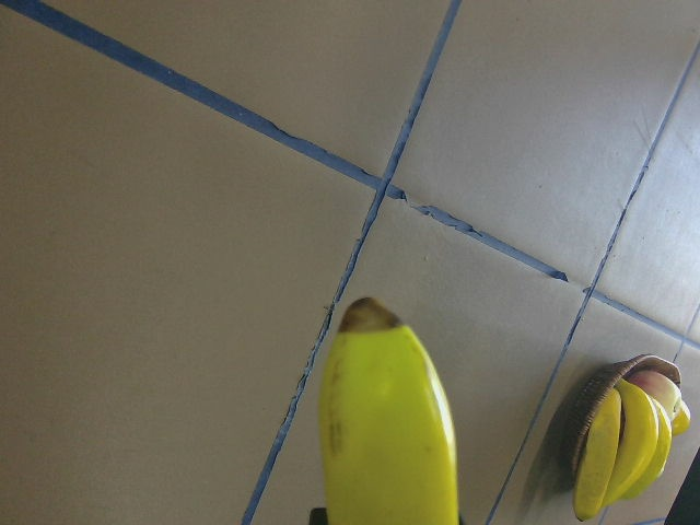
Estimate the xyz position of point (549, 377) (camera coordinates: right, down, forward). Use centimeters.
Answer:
(26.1, 14.8, 66.9)

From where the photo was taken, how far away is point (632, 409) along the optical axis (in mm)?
696

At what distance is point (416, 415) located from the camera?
0.13m

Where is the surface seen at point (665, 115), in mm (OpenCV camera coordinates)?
(404, -192, 650)

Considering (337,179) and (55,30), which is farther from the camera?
(337,179)

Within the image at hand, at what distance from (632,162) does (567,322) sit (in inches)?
8.50

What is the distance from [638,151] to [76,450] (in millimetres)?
671

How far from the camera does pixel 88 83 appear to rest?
0.28 meters

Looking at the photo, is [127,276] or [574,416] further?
[574,416]

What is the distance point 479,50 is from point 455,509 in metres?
0.40

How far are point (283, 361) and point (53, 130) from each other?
228 millimetres

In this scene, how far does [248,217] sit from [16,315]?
0.15 metres

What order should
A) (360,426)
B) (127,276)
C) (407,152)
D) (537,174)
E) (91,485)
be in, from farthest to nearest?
1. (537,174)
2. (407,152)
3. (91,485)
4. (127,276)
5. (360,426)

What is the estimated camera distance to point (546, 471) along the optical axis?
0.74 meters

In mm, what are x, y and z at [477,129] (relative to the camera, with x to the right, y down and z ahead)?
(115, -123, 461)

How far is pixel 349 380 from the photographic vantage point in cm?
13.5

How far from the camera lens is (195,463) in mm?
388

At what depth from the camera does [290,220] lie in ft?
1.23

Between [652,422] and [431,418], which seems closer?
[431,418]

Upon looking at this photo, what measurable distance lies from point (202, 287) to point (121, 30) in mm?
163

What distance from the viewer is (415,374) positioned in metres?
0.13

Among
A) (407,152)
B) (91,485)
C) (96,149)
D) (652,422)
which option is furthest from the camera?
(652,422)

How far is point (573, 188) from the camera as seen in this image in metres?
0.57
